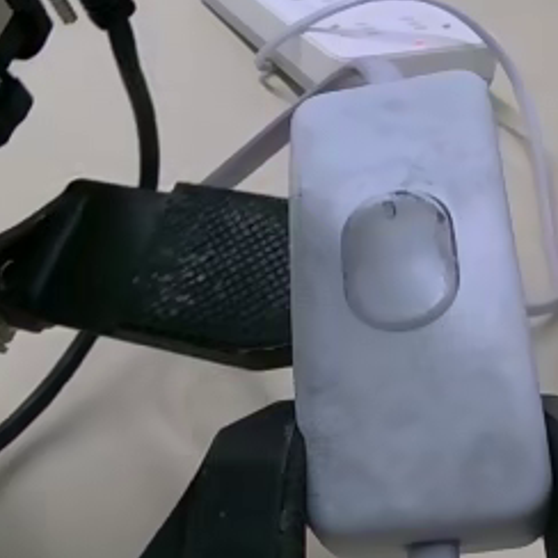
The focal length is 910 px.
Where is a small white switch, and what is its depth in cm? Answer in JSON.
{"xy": [412, 312], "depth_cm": 9.4}
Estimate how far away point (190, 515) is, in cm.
7.4
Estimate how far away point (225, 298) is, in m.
0.136
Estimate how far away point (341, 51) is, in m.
0.391
